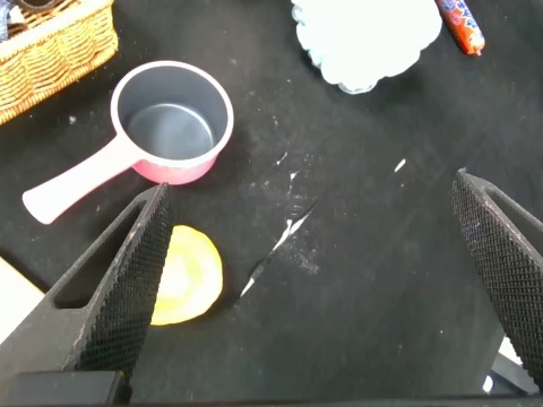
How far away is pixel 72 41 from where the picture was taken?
0.914 ft

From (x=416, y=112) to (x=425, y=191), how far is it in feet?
0.332

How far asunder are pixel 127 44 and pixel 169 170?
0.491 feet

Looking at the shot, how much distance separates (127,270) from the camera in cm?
8.6

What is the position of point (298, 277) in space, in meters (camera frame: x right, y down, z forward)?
(0.024, 0.065, 0.322)

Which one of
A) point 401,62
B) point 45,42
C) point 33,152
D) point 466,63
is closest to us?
point 45,42

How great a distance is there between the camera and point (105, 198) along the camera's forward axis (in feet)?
0.961

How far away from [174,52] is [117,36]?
0.170 ft

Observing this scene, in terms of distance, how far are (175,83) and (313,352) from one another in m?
0.254

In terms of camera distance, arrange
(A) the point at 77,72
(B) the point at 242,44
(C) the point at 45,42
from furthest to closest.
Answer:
(B) the point at 242,44
(A) the point at 77,72
(C) the point at 45,42

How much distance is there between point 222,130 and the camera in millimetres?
304

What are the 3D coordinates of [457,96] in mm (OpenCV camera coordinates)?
(241, -138, 463)

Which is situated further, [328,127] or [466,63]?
[466,63]

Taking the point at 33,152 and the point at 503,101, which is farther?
the point at 503,101

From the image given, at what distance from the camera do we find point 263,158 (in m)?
0.348

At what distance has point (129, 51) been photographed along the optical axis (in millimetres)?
336

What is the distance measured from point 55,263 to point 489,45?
0.603 meters

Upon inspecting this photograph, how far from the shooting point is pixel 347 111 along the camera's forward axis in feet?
1.307

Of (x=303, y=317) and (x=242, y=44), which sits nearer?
(x=303, y=317)

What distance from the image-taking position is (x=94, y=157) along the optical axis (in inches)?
9.68

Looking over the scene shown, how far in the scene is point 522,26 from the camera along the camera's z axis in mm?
563

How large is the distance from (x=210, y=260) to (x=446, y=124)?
345 mm

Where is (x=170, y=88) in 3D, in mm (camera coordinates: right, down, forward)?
(-86, -98, 313)
